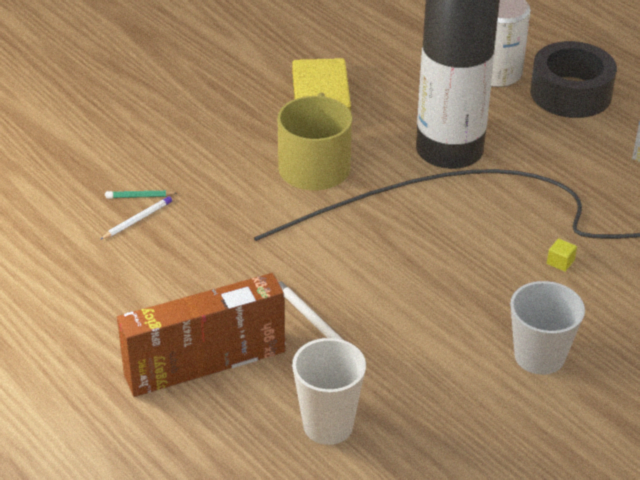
(1) In this picture, how far from the camera is point (441, 176)? Measure in metres. No need to be exact.
Solution: About 1.8 m.
(2) Quick one: how much further out is point (4, 35) than the pencil at (137, 217)? Measure in metres. No need to be exact.
Solution: About 0.3 m.
(3) Find the distance between the cup at (330, 372) and the camera. Measure in metres. No need to be exact.
Solution: About 1.5 m.
(4) Camera distance of point (332, 217)? Measure in metres. No need to be exact.
Solution: About 1.7 m.
(5) How far does the camera sit from point (59, 100)? Measure in metres. No need to be exact.
Solution: About 1.9 m.
(6) How far away does point (373, 120) sit from the point where this was shot? Measure in metres. No need to be exact.
Solution: About 1.9 m.
(7) For the log: distance between the pencil at (137, 217) and the mug at (314, 155)? Measure in metres. No need to be exact.
Solution: About 0.2 m.
(8) How far does the camera sit from the mug at (314, 155)? Measure in metres. No need to be exact.
Solution: About 1.7 m.
